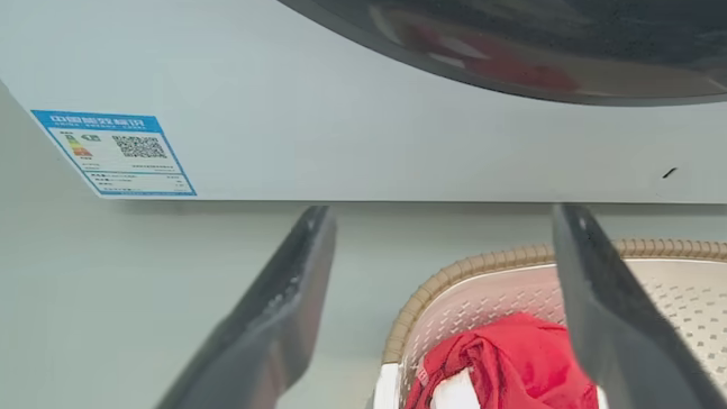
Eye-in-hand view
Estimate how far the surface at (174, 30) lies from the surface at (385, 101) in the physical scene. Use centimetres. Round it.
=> 12 centimeters
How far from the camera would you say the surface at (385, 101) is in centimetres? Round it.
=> 33 centimeters
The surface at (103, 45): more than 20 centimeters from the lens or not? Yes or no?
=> Yes
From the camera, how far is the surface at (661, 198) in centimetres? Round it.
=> 45 centimeters
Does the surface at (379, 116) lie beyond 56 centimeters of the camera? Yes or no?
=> No
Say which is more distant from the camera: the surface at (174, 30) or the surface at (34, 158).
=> The surface at (34, 158)
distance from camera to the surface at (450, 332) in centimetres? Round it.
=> 35 centimeters
